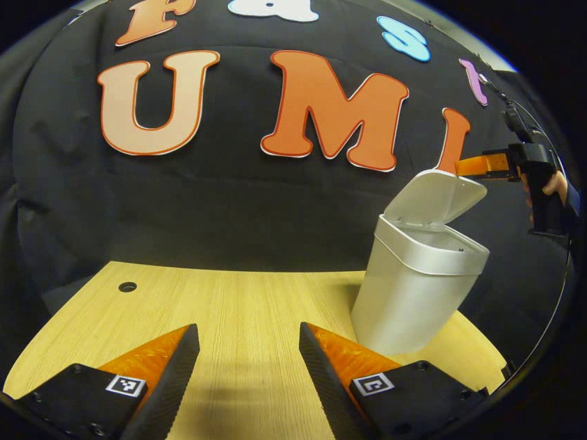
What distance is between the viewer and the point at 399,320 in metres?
0.326

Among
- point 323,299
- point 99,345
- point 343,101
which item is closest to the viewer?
point 99,345

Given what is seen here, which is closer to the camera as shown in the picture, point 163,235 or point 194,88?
point 194,88

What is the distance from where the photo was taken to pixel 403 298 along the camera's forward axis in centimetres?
31.6

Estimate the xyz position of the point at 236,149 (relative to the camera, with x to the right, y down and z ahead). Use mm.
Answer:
(-116, -174, 444)

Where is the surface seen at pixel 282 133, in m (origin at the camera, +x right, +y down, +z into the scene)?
(-0.015, -0.210, 0.448)

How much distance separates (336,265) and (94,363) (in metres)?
0.680

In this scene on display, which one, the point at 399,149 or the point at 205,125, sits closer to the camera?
the point at 205,125

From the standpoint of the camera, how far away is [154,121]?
14.55 inches

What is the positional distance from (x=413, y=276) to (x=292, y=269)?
392 mm

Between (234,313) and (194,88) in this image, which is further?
(234,313)

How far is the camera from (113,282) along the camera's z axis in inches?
17.79

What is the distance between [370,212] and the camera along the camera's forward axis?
22.89 inches

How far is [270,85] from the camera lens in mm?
396

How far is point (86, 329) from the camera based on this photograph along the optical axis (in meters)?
0.264

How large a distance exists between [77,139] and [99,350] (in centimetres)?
57.1

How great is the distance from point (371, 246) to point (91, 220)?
0.818m

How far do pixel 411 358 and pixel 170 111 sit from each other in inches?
31.52

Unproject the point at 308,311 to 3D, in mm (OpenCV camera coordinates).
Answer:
(46, 251, 508)

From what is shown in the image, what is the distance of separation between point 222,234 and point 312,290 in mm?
303

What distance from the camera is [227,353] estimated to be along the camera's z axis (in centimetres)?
33.8

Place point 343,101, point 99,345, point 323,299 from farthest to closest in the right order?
point 323,299, point 343,101, point 99,345

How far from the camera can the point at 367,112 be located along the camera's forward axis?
0.460 m
